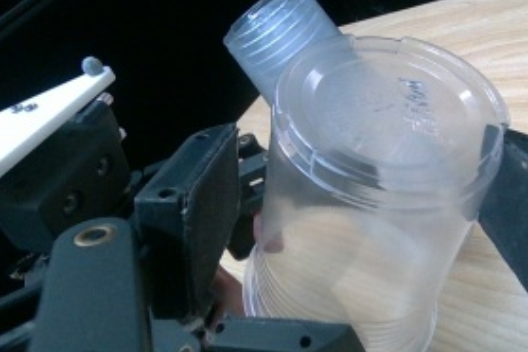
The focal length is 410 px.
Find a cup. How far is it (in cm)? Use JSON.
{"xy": [286, 21], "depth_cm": 18.9}
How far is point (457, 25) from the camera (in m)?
0.466
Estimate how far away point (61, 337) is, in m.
0.045
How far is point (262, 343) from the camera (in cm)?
10.7
